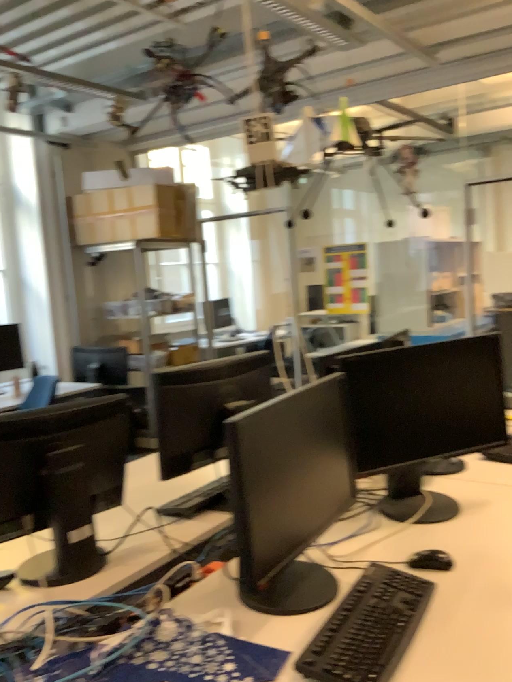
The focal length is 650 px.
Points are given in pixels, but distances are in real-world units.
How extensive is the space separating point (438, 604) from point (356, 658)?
326mm

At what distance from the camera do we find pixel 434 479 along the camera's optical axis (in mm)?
2276

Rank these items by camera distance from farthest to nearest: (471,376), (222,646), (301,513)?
(471,376) → (301,513) → (222,646)

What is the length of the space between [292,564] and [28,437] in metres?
0.77

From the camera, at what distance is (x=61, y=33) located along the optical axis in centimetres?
418

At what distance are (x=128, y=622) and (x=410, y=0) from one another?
3.65 meters

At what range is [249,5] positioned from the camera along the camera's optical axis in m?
3.34

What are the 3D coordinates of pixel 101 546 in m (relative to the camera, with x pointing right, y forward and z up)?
(-0.45, 1.91, -0.60)

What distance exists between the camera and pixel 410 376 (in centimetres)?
196

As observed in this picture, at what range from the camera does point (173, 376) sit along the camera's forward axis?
2.09m

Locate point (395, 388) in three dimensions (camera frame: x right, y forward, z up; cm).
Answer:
(41, 194, -14)

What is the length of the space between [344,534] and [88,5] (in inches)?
134

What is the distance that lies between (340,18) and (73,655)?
145 inches

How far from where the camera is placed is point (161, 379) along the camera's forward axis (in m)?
2.07

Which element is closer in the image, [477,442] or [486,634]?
[486,634]

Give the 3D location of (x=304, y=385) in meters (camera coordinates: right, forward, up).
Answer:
(0.12, 1.59, -0.11)

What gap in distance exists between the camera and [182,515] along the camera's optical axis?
83.2 inches

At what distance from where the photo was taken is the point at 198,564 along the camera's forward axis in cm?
177

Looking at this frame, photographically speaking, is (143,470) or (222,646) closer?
(222,646)

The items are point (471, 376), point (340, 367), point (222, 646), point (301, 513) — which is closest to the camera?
point (222, 646)

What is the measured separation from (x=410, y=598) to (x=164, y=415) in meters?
0.95

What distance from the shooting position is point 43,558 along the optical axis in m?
1.93
